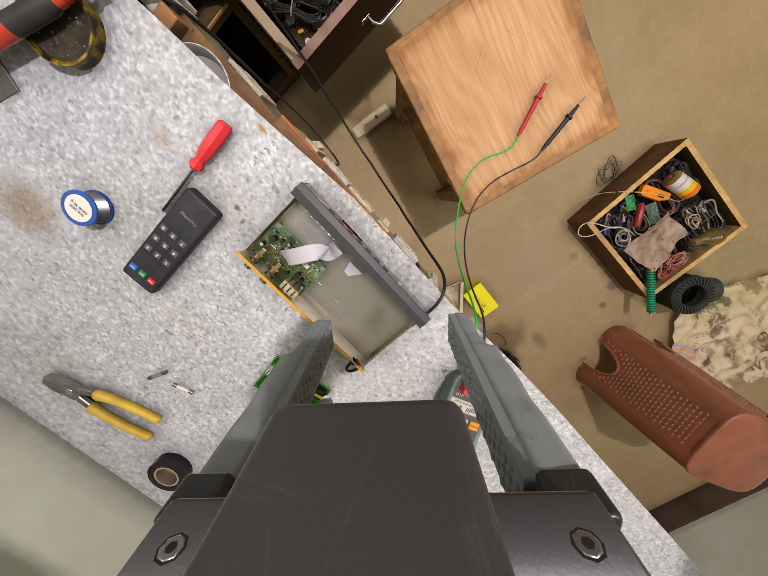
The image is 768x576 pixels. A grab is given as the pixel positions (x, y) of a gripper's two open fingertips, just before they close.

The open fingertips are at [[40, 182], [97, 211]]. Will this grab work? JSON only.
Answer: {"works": false, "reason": "finger_hits_object"}

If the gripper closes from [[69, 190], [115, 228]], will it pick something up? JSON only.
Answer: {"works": true}

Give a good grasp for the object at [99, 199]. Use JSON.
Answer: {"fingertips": [[85, 181], [101, 232]]}

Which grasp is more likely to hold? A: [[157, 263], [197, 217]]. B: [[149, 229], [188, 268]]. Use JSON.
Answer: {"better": "B", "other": "too_narrow"}

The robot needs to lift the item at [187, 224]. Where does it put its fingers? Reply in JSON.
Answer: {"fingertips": [[153, 222], [197, 261]]}

